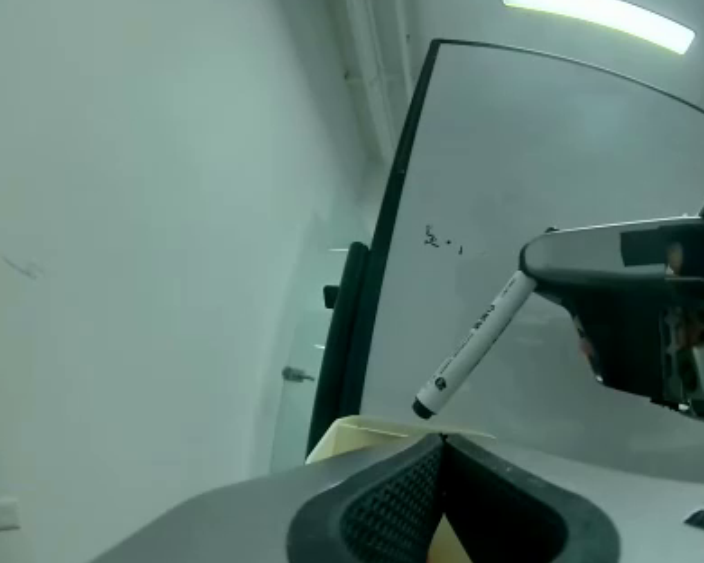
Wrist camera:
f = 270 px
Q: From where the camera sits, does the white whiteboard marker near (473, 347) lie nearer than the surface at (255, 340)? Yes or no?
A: Yes
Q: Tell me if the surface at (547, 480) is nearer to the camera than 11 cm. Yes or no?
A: Yes
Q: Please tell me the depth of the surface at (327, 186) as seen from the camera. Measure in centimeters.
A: 233.7 cm
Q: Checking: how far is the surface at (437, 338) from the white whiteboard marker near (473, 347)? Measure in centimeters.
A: 10.1 cm
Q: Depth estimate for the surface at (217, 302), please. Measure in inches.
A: 55.9 in
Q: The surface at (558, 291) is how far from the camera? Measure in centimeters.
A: 12.7 cm
